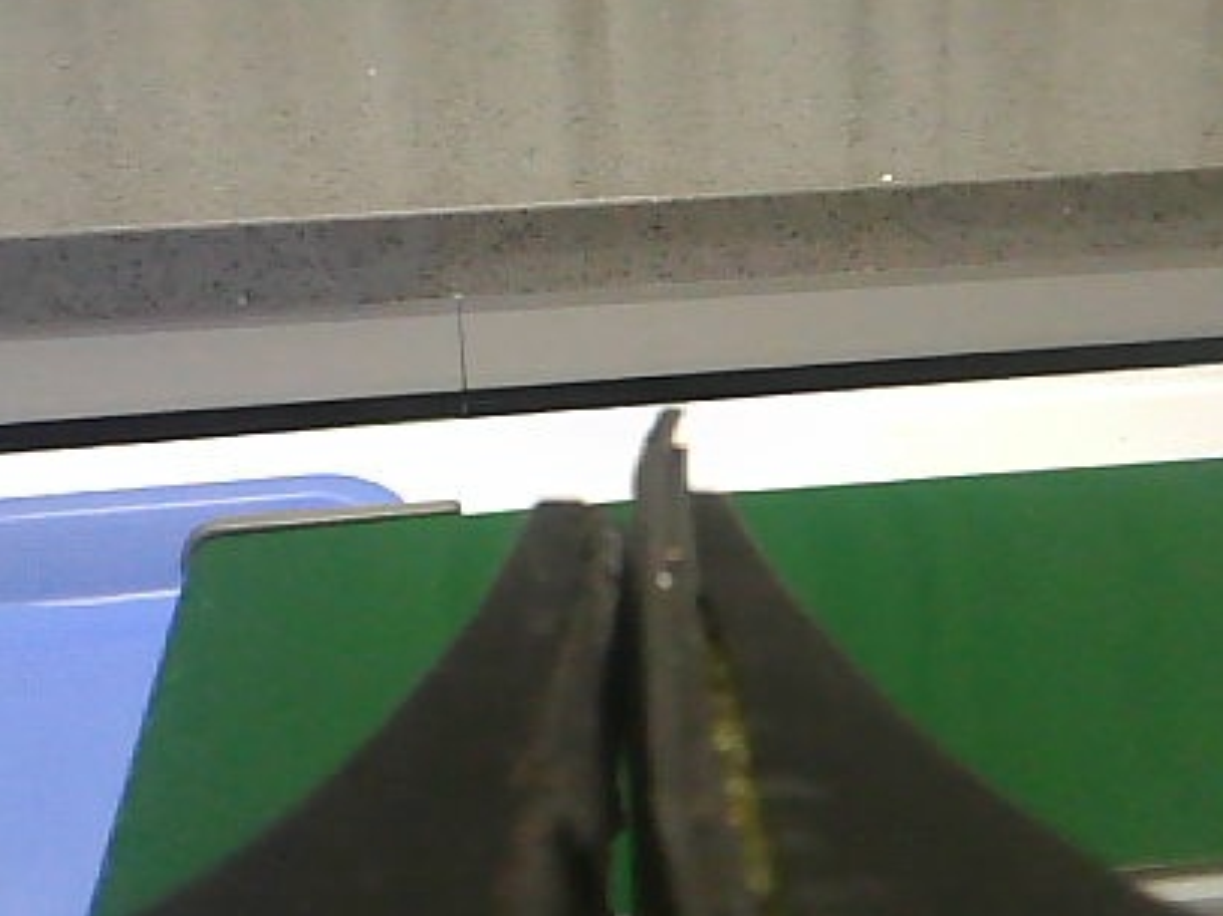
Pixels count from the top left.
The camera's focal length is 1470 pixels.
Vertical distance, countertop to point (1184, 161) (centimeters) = 0.0
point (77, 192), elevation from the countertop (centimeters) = 0.0
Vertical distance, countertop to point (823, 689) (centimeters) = 16.4
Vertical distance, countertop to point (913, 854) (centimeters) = 16.9
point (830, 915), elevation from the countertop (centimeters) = 17.0
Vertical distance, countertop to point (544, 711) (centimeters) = 16.4
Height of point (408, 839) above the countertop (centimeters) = 16.8
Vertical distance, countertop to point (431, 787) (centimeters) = 16.7
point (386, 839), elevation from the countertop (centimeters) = 16.8
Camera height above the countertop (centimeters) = 22.2
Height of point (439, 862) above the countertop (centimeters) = 16.9
